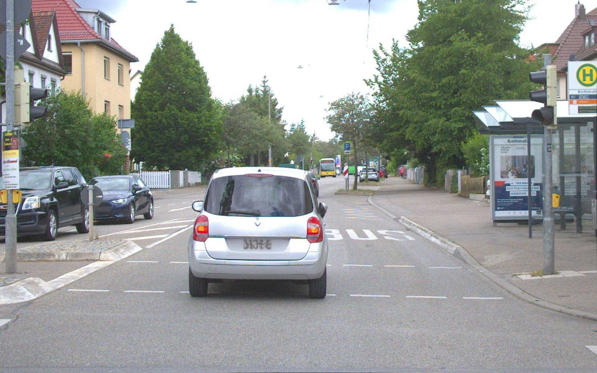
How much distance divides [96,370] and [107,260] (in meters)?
9.24

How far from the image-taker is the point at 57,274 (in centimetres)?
1526

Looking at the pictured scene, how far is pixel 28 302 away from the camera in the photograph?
12.0 meters

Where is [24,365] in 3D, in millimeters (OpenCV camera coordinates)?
(-2148, 1435, 8425)

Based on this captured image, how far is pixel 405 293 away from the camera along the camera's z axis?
13.6 metres

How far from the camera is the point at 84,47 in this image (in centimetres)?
6558

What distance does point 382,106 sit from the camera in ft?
196

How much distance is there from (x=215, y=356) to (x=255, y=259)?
3003mm

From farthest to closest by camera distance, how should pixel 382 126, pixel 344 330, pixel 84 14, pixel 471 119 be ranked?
pixel 84 14
pixel 382 126
pixel 471 119
pixel 344 330

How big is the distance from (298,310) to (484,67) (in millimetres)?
43781

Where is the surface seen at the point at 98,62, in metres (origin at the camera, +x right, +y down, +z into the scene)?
(-12.20, -7.37, 65.48)

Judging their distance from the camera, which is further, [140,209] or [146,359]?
[140,209]

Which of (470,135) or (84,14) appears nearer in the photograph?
(470,135)

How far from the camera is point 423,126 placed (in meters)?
56.6

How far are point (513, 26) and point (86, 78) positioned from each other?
26.2 meters

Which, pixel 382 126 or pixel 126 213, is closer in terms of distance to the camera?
pixel 126 213

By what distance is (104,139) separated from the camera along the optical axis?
53.1m

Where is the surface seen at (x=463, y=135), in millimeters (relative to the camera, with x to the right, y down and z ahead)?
(8609, -2395, 54982)

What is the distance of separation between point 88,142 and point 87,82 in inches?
623

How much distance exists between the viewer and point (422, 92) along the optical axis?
5788 centimetres

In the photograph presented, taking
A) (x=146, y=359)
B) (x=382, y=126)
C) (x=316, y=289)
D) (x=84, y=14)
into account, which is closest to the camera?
(x=146, y=359)

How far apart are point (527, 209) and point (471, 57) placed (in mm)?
32194

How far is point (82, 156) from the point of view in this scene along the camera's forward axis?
5117cm
